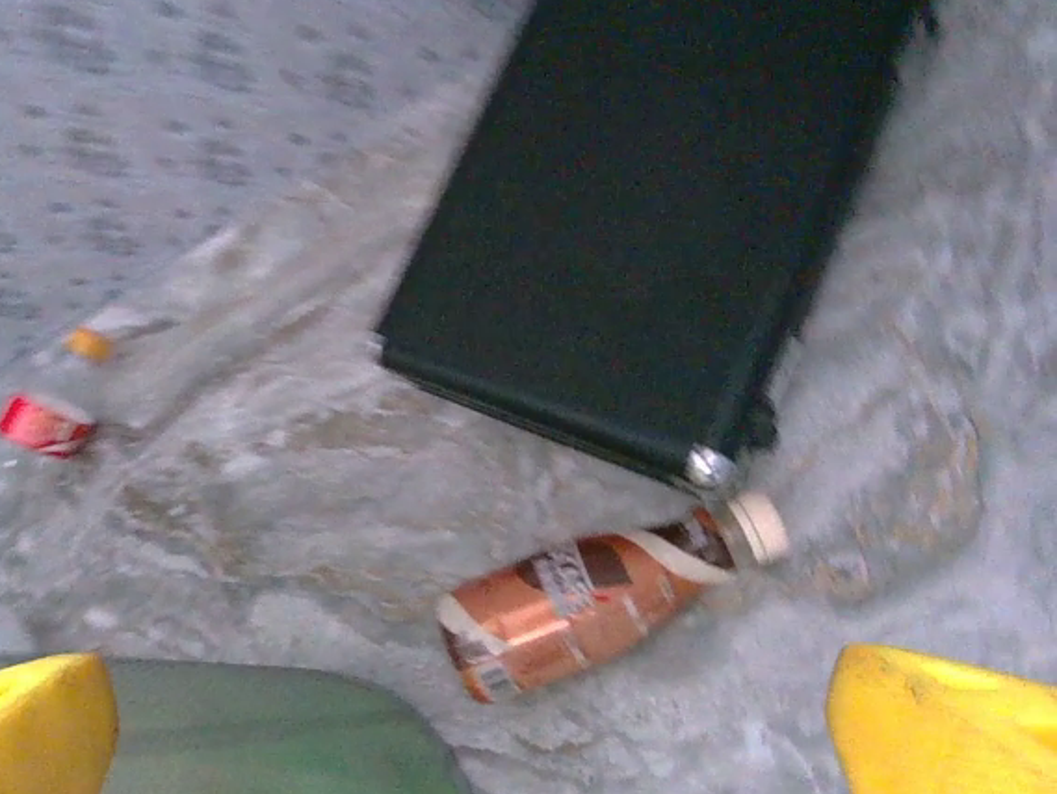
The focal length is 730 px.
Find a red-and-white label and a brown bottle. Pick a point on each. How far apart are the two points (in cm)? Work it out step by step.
Red-and-white label: at (51, 428), depth ≈ 52.9 cm
Brown bottle: at (556, 614), depth ≈ 32.3 cm
Difference across the image ≈ 35.3 cm
Depth difference = 52.9 - 32.3 = 20.6 cm
Distance = sqrt(difference across the image^2 + depth difference^2) = sqrt(35.3^2 + 20.6^2) = 40.9 cm
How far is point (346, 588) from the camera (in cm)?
43.9
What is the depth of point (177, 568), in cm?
49.8
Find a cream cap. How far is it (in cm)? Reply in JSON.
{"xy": [762, 527], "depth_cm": 32.5}
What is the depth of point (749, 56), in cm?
35.6
